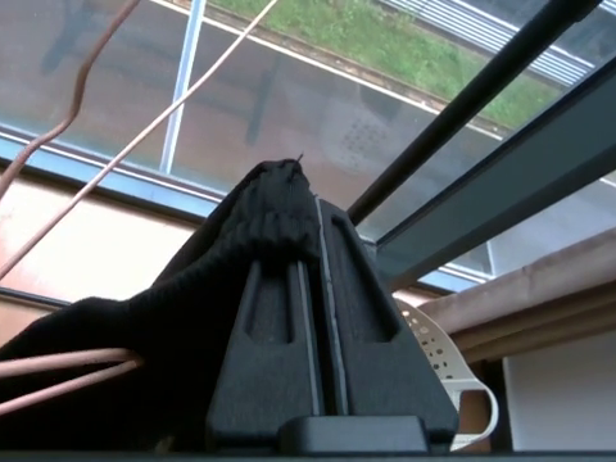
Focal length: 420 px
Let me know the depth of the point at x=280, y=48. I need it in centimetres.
approx. 90 centimetres
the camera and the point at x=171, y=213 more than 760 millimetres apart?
yes
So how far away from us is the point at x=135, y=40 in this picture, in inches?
approx. 35 inches
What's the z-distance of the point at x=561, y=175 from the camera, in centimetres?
approx. 88 centimetres
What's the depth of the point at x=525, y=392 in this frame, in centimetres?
approx. 142 centimetres
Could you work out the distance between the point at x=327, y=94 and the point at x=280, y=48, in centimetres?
approx. 16 centimetres
